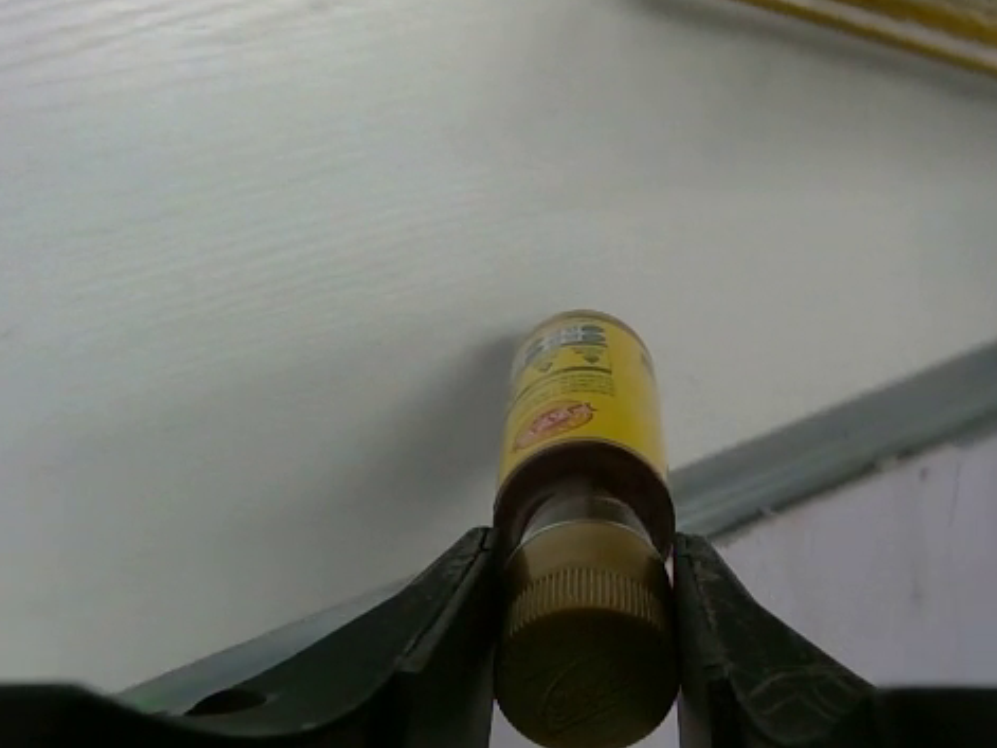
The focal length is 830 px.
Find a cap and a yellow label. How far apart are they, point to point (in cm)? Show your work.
Cap: at (585, 668), depth ≈ 12.2 cm
Yellow label: at (585, 384), depth ≈ 19.5 cm
Gap in the image plane ≈ 4.8 cm
Depth gap = 19.5 - 12.2 = 7.3 cm
Total distance = √(gap in the image plane² + depth gap²) = √(4.8² + 7.3²) = 8.7 cm
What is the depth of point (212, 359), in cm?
27.9
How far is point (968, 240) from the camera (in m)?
0.379
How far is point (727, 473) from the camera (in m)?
0.374
